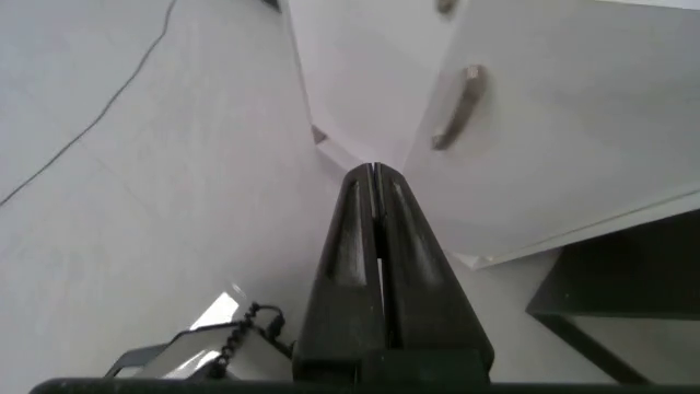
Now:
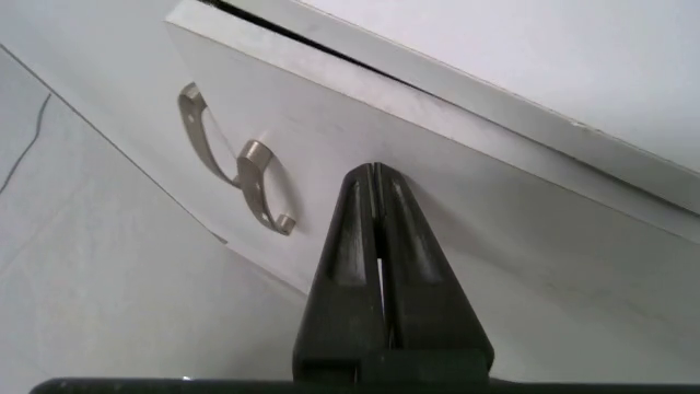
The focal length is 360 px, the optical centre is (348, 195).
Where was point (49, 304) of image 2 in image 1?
[168, 171]
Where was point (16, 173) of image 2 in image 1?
[148, 60]
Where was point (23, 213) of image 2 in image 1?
[151, 95]
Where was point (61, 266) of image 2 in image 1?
[179, 142]
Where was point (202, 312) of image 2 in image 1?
[290, 199]
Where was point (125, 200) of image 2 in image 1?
[234, 96]
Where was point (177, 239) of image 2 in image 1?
[275, 135]
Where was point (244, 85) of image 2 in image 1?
out of view
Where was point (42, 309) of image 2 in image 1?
[162, 173]
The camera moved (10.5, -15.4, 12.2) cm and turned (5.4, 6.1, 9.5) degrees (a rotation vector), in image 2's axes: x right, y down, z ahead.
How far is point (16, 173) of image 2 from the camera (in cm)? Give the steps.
In image 1: (148, 60)
Lens distortion: small
Corrected for the turn = (148, 60) rotated by (-5.4, -6.1, -9.5) degrees = (83, 128)
Shift in x = 83 - 16 = 67 px
Pixels from centre = 83 - 348 = -265 px
Depth = (focal length * move right - pixels from centre * move ahead) / shift = (360 * 10.5 - (-265) * 12.2) / 67 = (3780 - (-3233)) / 67 = 7013 / 67 = 104.7 cm
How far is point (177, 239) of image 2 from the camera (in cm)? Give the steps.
In image 1: (275, 135)
Lens distortion: small
Corrected for the turn = (275, 135) rotated by (-5.4, -6.1, -9.5) degrees = (229, 184)
Shift in y = 184 - 239 = -55 px
Pixels from centre = 184 - 195 = -11 px
Depth = (focal length * move down - pixels from centre * move ahead) / shift = (360 * (-15.4) - (-11) * 12.2) / (-55) = (-5544 - (-134.2)) / (-55) = -5409.8 / (-55) = 98.4 cm
